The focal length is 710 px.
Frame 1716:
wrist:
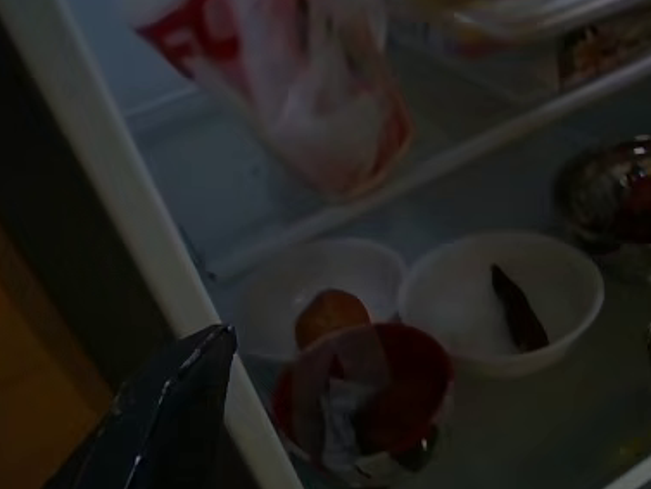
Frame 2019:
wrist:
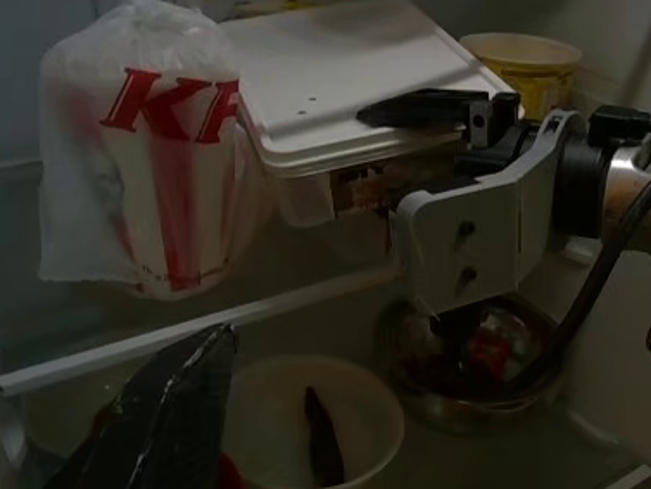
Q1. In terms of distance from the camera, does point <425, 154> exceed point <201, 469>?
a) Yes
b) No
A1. a

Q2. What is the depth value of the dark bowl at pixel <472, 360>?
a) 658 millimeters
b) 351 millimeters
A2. a

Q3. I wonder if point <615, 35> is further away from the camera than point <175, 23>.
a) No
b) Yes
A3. b

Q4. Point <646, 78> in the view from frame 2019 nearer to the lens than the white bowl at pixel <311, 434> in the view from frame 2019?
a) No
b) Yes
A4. b

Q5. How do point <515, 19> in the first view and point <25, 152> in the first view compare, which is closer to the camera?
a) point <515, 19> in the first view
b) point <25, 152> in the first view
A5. b

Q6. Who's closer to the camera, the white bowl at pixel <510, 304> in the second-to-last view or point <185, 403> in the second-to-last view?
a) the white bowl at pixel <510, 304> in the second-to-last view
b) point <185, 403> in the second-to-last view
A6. b

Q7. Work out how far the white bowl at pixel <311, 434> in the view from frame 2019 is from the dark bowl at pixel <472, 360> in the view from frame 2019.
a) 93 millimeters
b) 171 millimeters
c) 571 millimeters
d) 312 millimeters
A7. b

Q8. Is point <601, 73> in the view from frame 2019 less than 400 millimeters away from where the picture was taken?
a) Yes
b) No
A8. b

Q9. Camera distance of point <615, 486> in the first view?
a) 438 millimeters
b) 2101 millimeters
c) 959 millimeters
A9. a

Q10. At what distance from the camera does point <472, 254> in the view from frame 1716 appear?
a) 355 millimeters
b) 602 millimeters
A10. b

